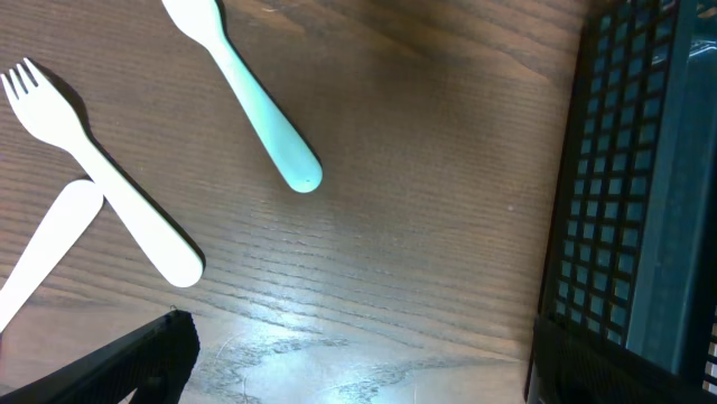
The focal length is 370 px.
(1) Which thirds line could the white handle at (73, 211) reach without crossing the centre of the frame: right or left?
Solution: left
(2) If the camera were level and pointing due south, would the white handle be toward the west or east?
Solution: east
